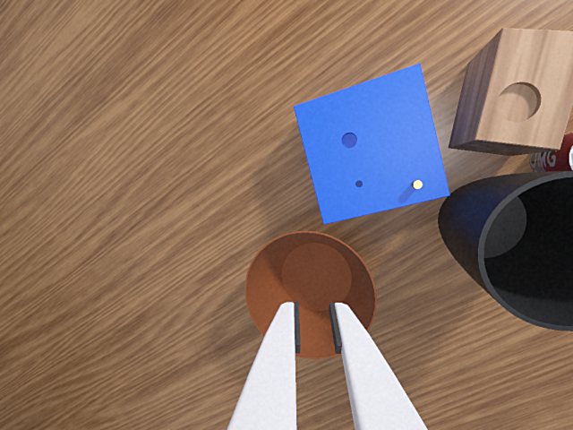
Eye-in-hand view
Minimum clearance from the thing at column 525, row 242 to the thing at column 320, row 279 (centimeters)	6
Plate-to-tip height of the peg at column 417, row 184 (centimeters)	1
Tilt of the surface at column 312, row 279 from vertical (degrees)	90
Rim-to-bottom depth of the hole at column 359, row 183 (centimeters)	1
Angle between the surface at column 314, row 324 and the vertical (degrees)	25
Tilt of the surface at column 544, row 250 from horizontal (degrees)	85
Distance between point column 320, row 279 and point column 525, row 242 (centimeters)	16
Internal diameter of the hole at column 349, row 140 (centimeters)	1
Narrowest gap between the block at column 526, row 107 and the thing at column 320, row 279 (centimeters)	10
